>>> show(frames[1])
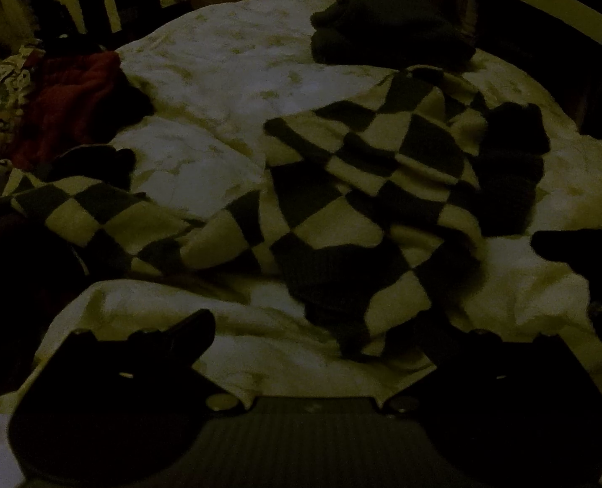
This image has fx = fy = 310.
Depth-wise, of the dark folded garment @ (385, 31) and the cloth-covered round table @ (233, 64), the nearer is the dark folded garment.
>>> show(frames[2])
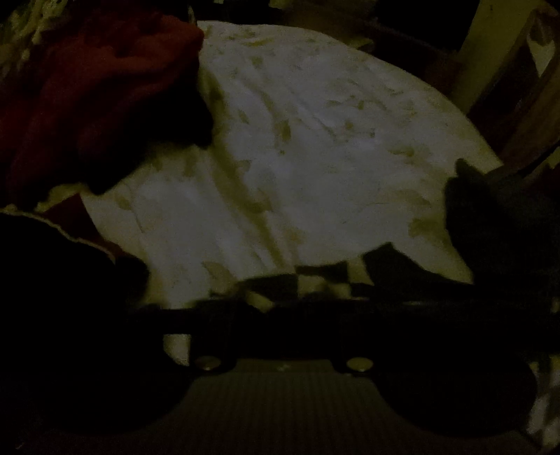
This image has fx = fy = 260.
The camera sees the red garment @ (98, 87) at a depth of 0.172 m.
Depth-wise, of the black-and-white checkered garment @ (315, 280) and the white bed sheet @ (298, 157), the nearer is the black-and-white checkered garment.
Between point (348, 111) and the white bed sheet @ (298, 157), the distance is 0.182 m.
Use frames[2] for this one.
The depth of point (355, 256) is 0.233 m.
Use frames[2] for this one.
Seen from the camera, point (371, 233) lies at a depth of 0.246 m.
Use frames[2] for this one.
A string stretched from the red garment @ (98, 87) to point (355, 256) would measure 0.294 m.
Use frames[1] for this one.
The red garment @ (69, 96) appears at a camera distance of 0.394 m.
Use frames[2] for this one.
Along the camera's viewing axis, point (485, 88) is 1.215 m out.
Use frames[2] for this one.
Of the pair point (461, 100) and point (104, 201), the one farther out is point (461, 100).
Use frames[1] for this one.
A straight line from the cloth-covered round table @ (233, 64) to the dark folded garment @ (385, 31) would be 0.306 m long.
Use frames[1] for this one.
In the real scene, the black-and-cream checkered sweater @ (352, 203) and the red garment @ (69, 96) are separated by 0.528 m, point to point.
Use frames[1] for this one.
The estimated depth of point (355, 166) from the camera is 0.251 m.
